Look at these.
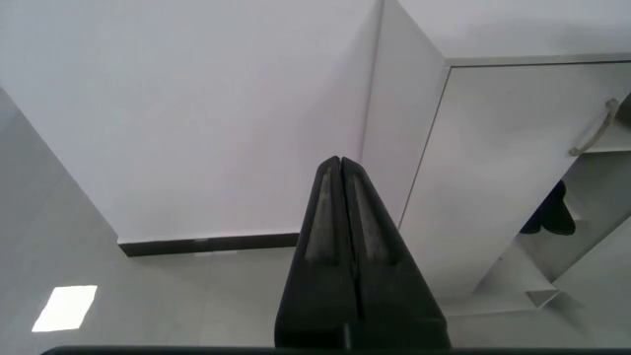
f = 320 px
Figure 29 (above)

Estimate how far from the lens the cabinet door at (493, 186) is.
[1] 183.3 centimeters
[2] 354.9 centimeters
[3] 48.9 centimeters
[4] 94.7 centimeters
3
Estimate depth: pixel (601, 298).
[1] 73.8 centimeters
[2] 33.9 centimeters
1
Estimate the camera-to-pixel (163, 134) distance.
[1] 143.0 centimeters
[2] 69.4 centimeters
2
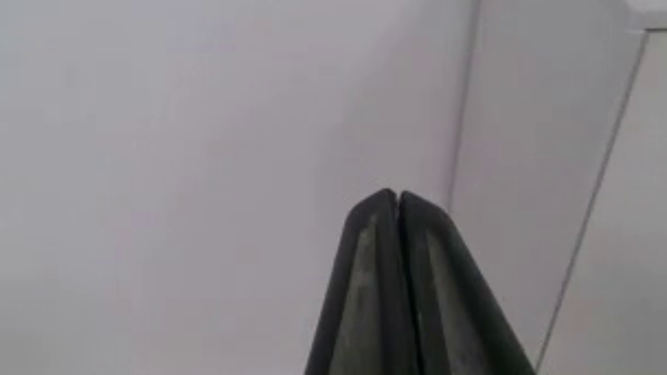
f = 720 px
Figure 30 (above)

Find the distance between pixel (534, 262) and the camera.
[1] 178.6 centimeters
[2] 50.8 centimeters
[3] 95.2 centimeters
2
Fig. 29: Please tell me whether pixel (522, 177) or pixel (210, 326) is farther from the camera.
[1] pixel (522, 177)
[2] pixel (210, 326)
2
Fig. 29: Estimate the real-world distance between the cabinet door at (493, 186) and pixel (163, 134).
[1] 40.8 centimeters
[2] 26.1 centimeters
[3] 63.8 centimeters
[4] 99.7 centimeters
3
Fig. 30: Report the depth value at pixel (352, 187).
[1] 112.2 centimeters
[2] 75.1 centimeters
2
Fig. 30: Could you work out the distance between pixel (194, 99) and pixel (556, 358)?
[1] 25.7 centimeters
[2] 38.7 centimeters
2
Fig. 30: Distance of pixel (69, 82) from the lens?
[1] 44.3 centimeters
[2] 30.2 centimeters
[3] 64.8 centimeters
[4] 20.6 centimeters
3
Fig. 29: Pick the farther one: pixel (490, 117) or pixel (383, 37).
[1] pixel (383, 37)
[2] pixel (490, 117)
1
